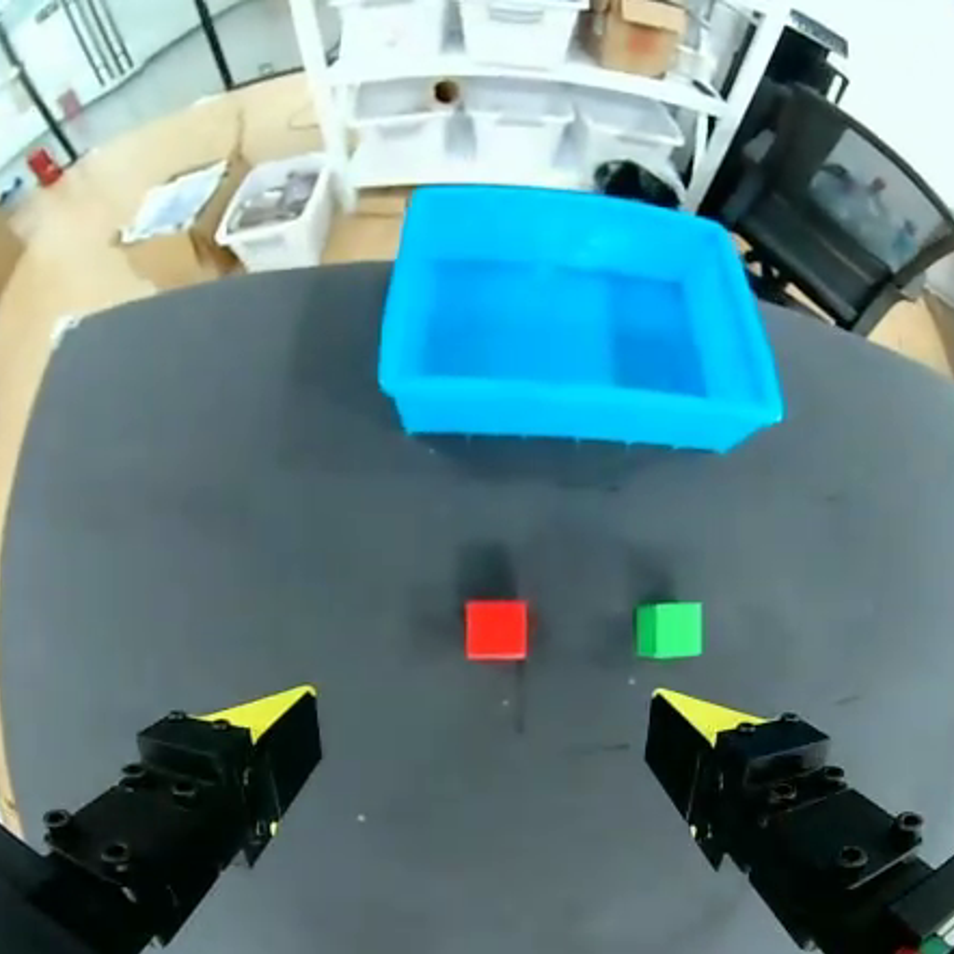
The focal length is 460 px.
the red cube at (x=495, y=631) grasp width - 3.2 cm.
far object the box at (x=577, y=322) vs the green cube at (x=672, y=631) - The box.
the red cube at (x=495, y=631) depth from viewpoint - 23.1 cm.
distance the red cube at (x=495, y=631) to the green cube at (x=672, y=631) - 9.9 cm.
